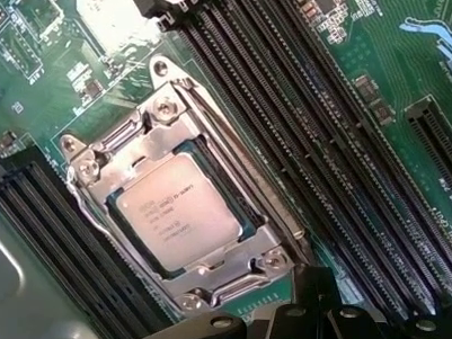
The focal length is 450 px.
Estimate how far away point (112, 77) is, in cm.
16.7
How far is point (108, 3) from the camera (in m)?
0.16
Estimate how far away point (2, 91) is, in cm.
18.4
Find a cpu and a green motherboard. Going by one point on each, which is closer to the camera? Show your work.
Cpu: at (187, 216), depth ~ 16.9 cm
Green motherboard: at (390, 32), depth ~ 13.5 cm
Depths: 13.5 < 16.9
Closer to the camera: green motherboard
